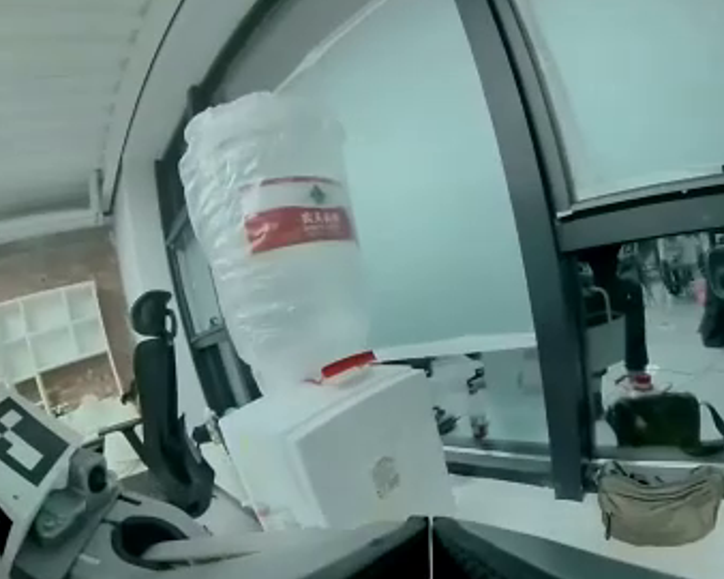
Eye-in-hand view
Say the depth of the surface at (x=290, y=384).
Somewhere near 514 millimeters.
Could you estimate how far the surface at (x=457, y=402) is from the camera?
It's 1054 millimeters away.
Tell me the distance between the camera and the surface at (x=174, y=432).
The depth is 1176 millimeters.
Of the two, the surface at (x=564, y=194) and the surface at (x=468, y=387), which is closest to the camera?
The surface at (x=564, y=194) is nearer.
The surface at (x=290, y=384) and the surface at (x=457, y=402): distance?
They're about 745 millimeters apart.
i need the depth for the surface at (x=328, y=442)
Estimated at 395 millimeters.
